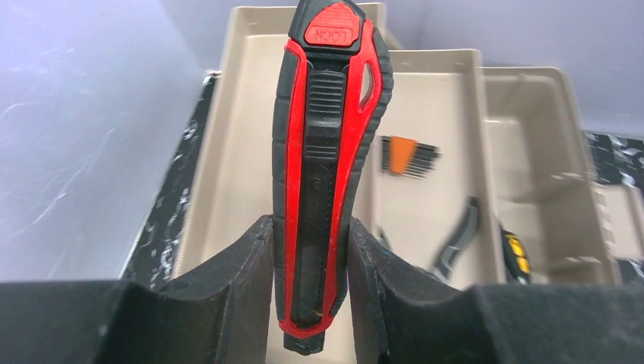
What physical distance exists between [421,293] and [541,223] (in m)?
0.502

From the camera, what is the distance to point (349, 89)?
0.108 meters

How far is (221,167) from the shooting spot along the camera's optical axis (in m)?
0.349

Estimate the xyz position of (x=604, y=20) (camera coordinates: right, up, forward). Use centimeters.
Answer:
(33.3, 19.0, 37.5)

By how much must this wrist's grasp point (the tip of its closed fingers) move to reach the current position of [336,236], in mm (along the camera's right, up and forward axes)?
(10, -2, -21)

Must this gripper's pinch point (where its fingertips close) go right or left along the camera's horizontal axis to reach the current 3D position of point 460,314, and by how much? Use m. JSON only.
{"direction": "right", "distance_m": 0.020}

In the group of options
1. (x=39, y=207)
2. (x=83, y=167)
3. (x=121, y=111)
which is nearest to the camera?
(x=39, y=207)

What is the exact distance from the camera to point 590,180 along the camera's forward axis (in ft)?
1.242

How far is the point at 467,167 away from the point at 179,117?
1.657 ft

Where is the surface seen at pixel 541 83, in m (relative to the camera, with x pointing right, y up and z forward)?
(0.316, 0.143, 0.456)

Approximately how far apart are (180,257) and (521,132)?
52.4 cm

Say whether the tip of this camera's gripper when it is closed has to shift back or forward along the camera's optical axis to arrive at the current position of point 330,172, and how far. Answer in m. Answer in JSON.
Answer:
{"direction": "back", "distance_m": 0.031}

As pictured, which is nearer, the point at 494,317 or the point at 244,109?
the point at 494,317

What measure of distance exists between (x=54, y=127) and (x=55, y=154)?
0.109ft

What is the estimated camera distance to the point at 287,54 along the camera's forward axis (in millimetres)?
106

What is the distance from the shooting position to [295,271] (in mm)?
134

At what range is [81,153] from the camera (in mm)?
443

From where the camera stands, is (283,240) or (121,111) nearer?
(283,240)

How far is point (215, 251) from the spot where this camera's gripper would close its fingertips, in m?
0.200

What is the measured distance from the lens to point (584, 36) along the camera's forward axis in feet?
1.304

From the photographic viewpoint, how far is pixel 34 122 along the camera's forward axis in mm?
377

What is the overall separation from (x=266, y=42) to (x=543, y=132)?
40.7 cm

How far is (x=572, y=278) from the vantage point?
15.64 inches

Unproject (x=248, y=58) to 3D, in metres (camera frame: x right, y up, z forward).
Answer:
(-0.083, 0.157, 0.404)

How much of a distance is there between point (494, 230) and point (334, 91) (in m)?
0.287

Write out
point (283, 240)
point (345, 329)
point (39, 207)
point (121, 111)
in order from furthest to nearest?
1. point (121, 111)
2. point (39, 207)
3. point (345, 329)
4. point (283, 240)
